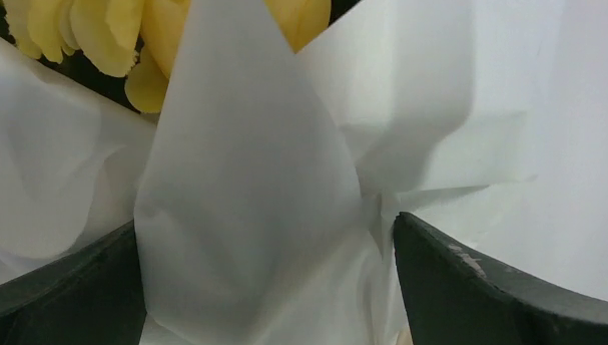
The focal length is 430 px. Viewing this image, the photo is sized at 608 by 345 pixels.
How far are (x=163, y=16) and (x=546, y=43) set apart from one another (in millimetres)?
262

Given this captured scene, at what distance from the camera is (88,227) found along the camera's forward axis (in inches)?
5.06

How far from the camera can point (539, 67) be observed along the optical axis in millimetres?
282

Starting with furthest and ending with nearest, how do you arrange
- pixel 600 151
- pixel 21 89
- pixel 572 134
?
1. pixel 600 151
2. pixel 572 134
3. pixel 21 89

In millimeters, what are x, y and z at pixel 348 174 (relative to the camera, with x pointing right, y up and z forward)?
(13, 0, 130)

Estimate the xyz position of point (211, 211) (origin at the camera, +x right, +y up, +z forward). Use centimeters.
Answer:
(-2.6, -1.1, 12.0)

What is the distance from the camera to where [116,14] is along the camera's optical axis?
10.2 centimetres

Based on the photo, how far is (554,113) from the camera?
308 millimetres

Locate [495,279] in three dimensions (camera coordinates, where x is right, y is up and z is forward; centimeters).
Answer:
(3.8, -2.1, 8.8)

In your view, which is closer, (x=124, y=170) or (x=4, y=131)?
(x=4, y=131)

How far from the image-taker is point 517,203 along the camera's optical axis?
0.299 metres

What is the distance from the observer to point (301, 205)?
125 mm

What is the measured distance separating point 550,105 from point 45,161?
11.99 inches

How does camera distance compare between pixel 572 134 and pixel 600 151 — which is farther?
pixel 600 151

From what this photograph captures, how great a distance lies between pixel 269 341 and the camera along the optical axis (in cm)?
13.6

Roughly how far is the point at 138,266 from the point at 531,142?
0.870 ft

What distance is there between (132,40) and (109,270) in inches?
2.27

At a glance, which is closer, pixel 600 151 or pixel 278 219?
pixel 278 219

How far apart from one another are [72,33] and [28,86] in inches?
0.78

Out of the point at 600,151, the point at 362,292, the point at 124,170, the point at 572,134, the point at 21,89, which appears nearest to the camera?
the point at 21,89

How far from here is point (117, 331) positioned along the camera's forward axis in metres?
0.108

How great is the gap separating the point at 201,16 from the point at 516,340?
0.094 m

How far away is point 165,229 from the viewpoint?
12.0cm
